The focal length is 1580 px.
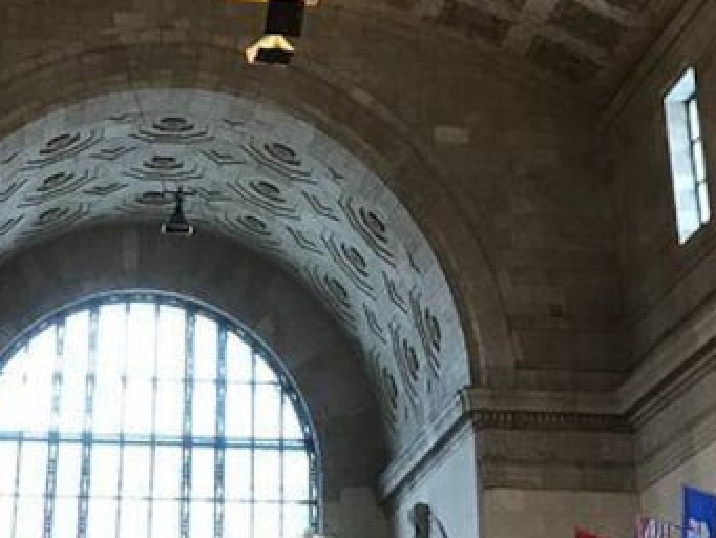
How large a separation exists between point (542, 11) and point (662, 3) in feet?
6.08

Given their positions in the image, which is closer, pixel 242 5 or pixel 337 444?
pixel 242 5

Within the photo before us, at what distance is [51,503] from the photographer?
27692 millimetres

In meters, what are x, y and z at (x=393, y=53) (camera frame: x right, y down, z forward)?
(0.52, -3.14, 22.95)

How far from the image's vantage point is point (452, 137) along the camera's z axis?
2265 cm

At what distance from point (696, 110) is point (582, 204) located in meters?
2.67

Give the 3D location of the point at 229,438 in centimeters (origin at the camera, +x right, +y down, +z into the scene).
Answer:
(-233, 306, 2863)

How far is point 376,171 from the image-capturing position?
2224 cm

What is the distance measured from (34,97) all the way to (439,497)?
832 cm

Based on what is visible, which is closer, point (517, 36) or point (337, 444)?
point (517, 36)

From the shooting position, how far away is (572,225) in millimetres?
22593

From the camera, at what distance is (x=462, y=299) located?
859 inches

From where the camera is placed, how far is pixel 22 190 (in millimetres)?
24888

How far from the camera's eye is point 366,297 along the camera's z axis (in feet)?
86.2

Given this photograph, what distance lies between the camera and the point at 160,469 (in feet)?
92.9

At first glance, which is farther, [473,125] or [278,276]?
[278,276]

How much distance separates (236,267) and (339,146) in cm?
757

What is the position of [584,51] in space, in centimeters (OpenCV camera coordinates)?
(322, -310, 2248)

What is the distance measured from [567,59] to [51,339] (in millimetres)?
11403

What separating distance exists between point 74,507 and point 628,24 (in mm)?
13066

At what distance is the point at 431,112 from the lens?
22.7 meters
